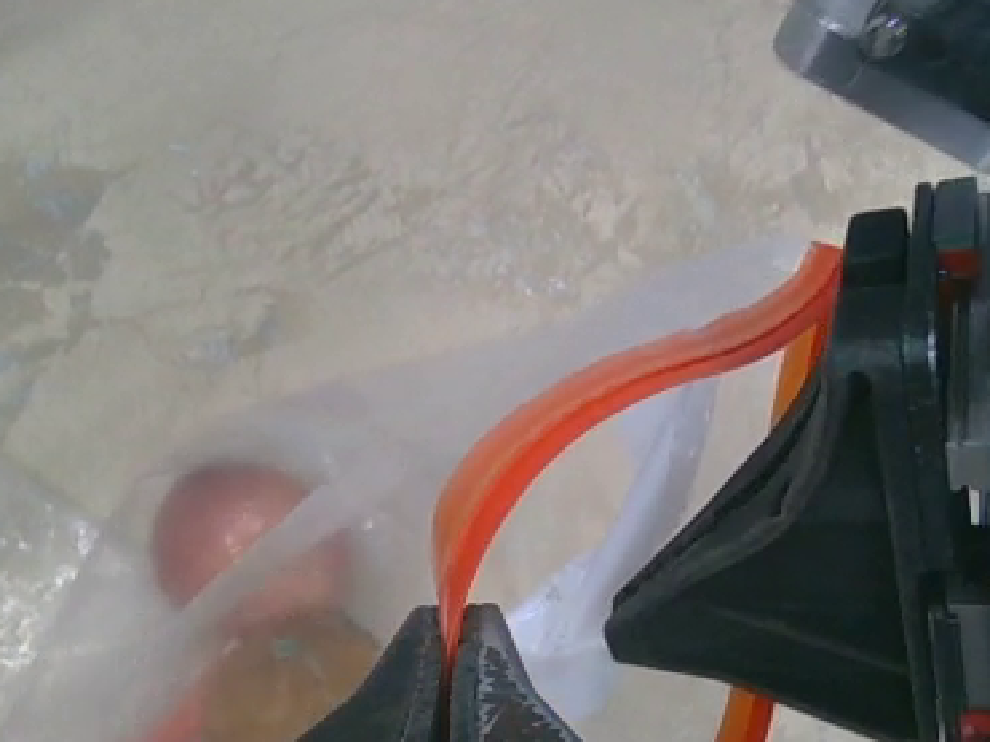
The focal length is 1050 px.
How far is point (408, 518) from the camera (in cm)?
39.6
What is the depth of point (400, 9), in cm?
44.6
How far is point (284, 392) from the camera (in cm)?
39.5
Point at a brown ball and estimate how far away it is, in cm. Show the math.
Location: (276, 681)
Opposite edges: (204, 734), (352, 623)
Size in the image = √((352 − 204)² + (734 − 623)²) = 185 px
Physical size ≈ 6.3 cm
Depth = focal length × physical size ÷ size in the image = 1050 × 6.3 ÷ 185 = 35.8 cm
